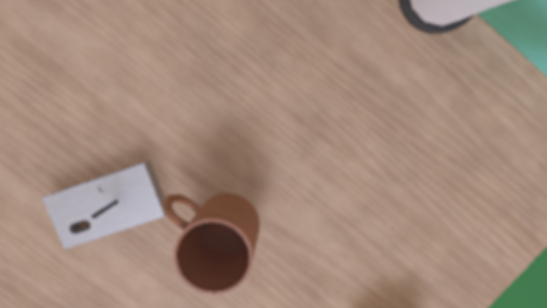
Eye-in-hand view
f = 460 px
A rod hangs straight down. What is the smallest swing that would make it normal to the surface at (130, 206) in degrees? 0
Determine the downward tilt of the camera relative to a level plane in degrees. 82
